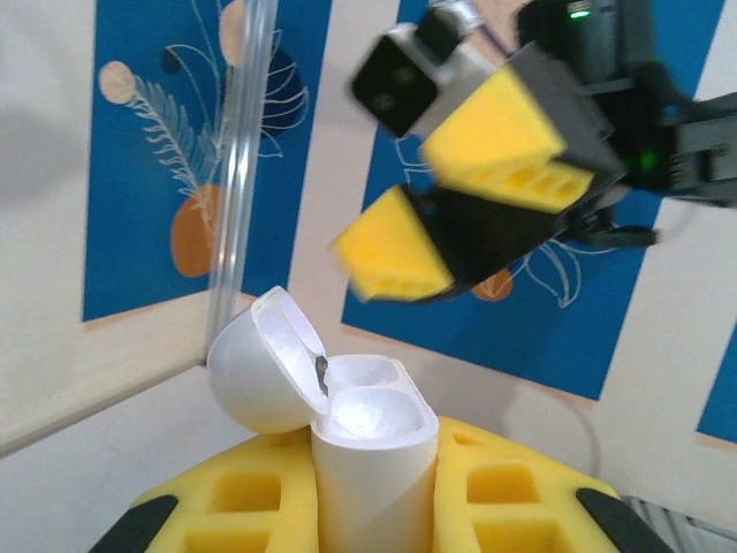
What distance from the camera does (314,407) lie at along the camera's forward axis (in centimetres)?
6.8

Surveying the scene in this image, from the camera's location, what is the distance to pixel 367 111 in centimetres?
23.6

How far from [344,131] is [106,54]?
1.118 ft

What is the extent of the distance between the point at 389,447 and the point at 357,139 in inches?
27.89

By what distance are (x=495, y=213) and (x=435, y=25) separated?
0.303 ft

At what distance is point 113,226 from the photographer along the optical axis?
23.72 inches

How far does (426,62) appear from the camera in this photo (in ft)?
0.704

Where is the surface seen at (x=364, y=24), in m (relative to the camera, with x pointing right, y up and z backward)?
(-0.008, 0.388, -0.701)

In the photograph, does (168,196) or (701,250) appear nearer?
(701,250)

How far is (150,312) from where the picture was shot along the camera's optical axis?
2.303 feet

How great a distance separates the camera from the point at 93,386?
63.3cm

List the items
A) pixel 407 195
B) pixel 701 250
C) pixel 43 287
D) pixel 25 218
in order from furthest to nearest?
1. pixel 701 250
2. pixel 43 287
3. pixel 25 218
4. pixel 407 195

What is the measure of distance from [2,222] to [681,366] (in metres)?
0.841

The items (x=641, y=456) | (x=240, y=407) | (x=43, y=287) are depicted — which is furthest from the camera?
(x=641, y=456)

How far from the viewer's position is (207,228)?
0.784 metres

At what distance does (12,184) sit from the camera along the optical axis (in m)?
0.474

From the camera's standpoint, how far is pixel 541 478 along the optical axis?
0.066 meters

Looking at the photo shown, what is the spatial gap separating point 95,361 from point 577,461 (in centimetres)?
71.4

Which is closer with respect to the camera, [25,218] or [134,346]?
[25,218]

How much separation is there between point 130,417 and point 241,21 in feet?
2.081

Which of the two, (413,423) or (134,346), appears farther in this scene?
(134,346)

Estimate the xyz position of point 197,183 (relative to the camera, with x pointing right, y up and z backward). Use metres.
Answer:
(-0.280, 0.147, -0.734)

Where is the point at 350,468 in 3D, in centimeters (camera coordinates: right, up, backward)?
(-0.3, -2.8, -6.6)
